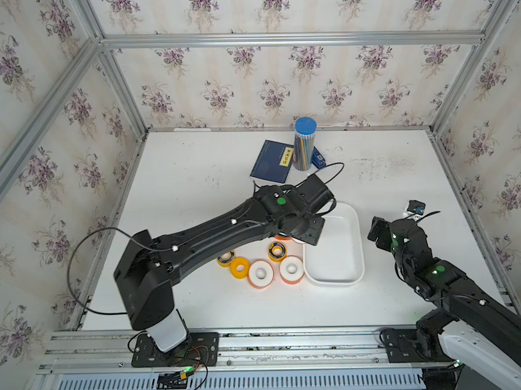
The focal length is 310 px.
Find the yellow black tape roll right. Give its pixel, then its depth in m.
(277, 252), 0.904 m
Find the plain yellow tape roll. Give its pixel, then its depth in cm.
(239, 267), 87.8 cm
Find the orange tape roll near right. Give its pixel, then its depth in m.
(291, 266), 0.875 m
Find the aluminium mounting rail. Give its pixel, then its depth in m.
(321, 350), 0.760 m
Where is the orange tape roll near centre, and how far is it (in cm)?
(260, 273), 86.4 cm
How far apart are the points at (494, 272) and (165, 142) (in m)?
1.171
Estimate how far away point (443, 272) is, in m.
0.606
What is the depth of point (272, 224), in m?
0.522
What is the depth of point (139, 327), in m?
0.447
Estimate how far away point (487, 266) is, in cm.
89.8
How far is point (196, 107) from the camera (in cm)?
120.0
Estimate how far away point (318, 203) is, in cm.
60.8
